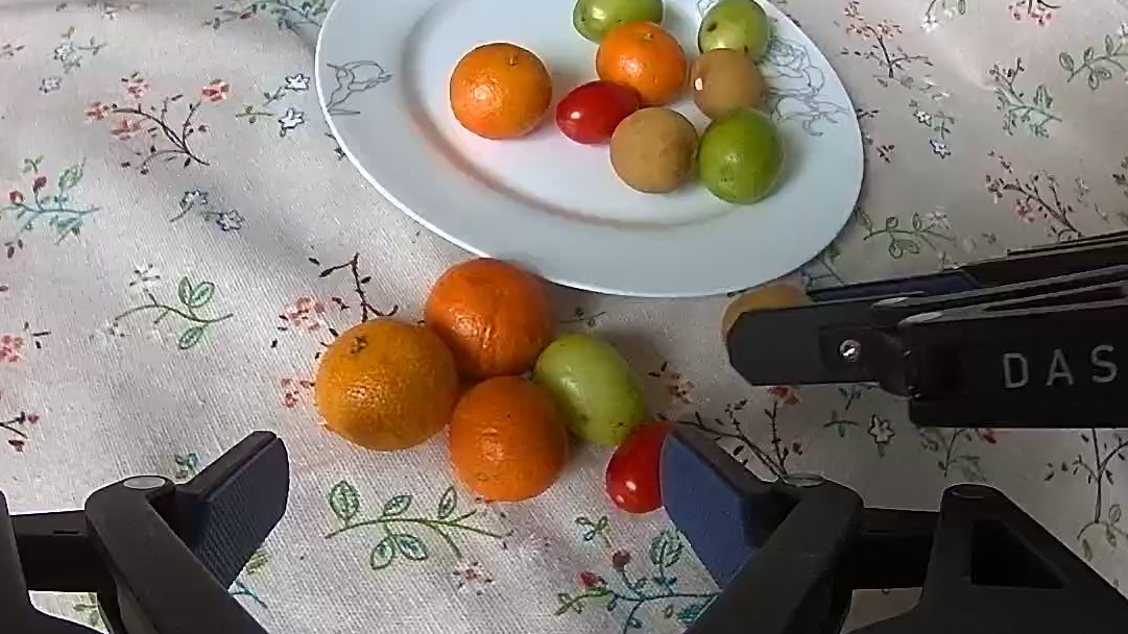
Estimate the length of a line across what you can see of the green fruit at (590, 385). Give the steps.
Physical size ≈ 3.1 cm
Opposite edges: (556, 337), (626, 436)
Size in pixels = √((626 - 556)² + (436 - 337)²) = 121 px
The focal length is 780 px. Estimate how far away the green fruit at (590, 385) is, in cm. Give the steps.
Depth = focal length · physical size / size in pixels = 780 · 3.1 / 121 = 20.0 cm
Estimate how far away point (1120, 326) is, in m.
0.084
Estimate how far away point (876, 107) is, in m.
0.296
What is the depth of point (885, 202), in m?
0.263
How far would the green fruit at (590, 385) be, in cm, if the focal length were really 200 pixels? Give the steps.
Depth = focal length · physical size / size in pixels = 200 · 3.1 / 121 = 5.1 cm
